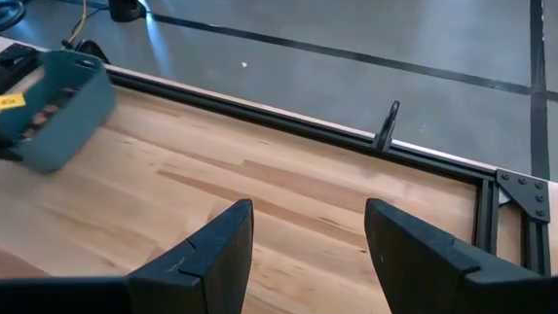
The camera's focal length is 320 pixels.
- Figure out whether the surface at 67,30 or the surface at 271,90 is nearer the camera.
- The surface at 271,90.
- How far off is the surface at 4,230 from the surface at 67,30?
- 243.6 cm.
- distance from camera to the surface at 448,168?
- 43.2 cm.
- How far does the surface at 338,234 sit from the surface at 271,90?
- 148.2 cm.
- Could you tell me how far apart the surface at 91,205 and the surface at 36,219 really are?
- 7.8 cm.
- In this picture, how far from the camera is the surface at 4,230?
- 44.9 cm.
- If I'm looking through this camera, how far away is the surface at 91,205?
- 46.2 cm.
